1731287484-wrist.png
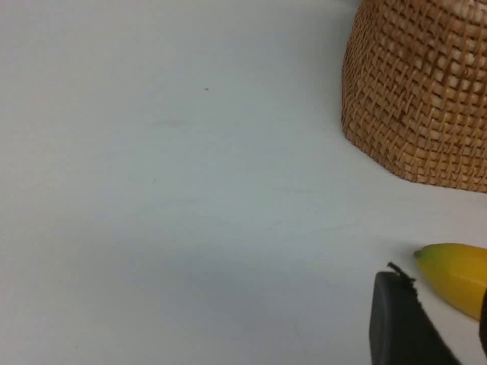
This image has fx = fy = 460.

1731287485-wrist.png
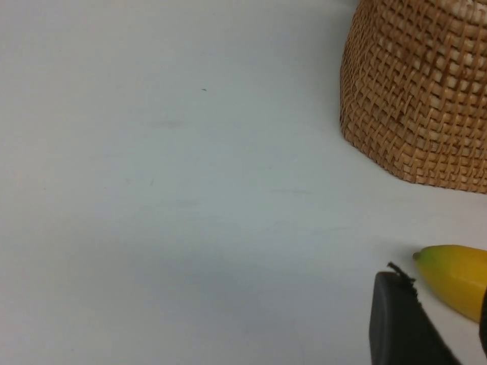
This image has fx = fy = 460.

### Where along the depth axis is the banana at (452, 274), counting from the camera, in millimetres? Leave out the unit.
218

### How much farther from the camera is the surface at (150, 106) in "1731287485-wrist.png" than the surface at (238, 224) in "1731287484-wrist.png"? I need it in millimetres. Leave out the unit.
66

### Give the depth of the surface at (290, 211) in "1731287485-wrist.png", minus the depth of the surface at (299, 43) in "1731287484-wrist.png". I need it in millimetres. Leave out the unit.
-146

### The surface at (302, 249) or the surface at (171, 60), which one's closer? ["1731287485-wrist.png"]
surface at (302, 249)

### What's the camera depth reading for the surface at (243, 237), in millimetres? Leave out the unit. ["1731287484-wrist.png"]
253

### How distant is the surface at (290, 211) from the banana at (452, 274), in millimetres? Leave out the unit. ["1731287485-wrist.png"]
94

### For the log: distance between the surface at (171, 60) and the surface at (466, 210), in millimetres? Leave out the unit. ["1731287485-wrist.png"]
246

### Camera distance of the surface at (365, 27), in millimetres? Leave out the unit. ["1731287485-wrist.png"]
307

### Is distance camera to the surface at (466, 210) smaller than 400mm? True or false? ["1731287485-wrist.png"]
True.

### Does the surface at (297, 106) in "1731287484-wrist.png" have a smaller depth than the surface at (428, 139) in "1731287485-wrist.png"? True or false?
False.

